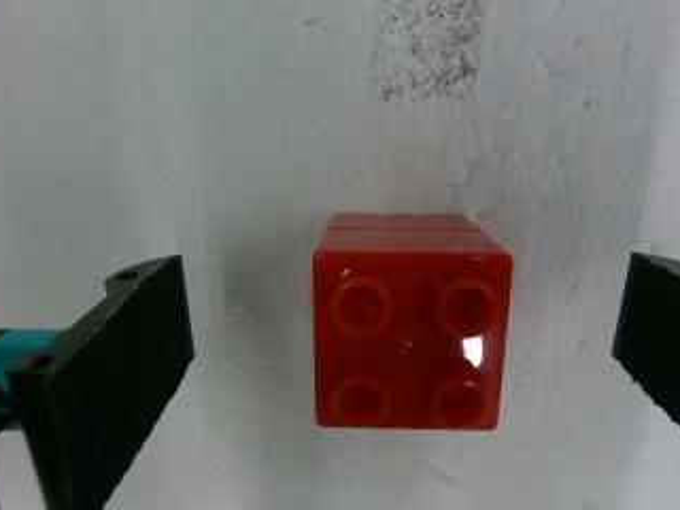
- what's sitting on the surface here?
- a red toy brick
- Compared with the block @ (411, 336), is point (71, 47) closer to the camera?
- No.
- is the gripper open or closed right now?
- it's open.
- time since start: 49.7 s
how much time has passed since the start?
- 49.7 s have passed since the start.
- Which one is deeper in the image, point (353, 385) or point (468, 455)?
- Point (468, 455).
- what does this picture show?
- a red toy brick with four round studs sits on a scuffed whitish surface, with a black gripper finger on either side.
